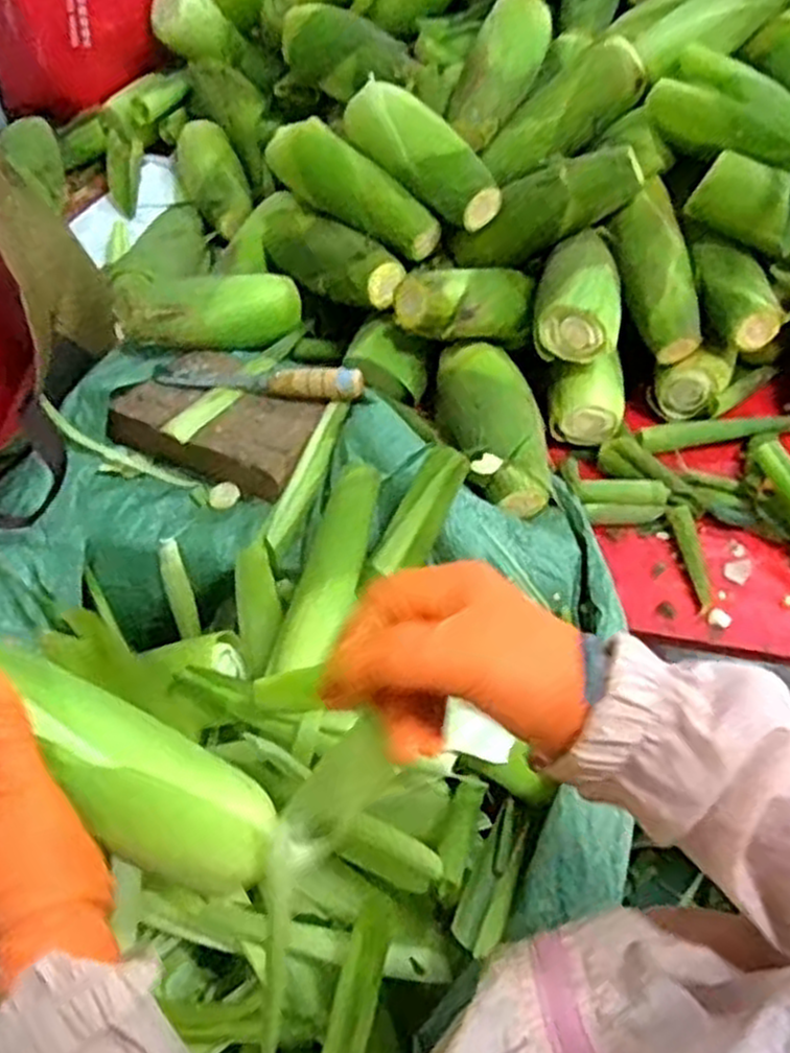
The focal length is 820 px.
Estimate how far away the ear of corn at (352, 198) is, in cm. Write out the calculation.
Endpoints: (275, 131), (431, 255)
Actual span: about 20.1 cm
Span in the image = sqrt((431 - 275)^2 + (255 - 131)^2) = 199 px
Depth = focal length * actual span / span in the image = 820 * 20.1 / 199 = 82.8 cm
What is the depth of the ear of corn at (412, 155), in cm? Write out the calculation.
Endpoints: (352, 96), (495, 216)
Actual span: about 18.6 cm
Span in the image = sqrt((495 - 352)^2 + (216 - 96)^2) = 187 px
Depth = focal length * actual span / span in the image = 820 * 18.6 / 187 = 81.6 cm
